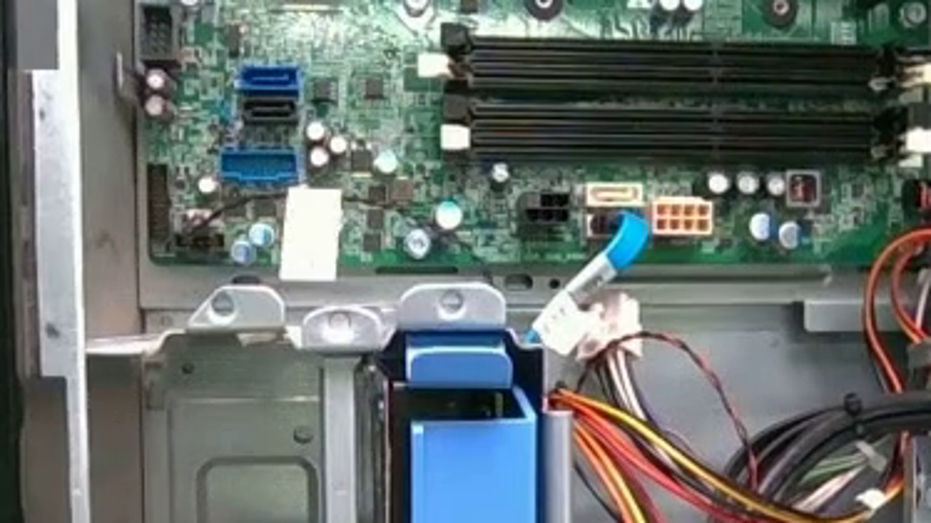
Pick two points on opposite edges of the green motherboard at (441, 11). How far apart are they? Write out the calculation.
Physical span ≈ 24.0 cm
Edges: (140, 11), (927, 11)
Apparent span = 927 - 140 = 787 px
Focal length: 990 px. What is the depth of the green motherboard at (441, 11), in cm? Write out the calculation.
Depth = focal length × physical span / apparent span = 990 × 24.0 / 787 = 30.2 cm
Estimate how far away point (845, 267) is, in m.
0.316
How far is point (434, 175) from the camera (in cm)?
29.5
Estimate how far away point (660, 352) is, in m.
0.316
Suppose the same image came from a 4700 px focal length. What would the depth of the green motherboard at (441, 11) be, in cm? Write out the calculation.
Depth = focal length × physical span / apparent span = 4700 × 24.0 / 787 = 143.3 cm
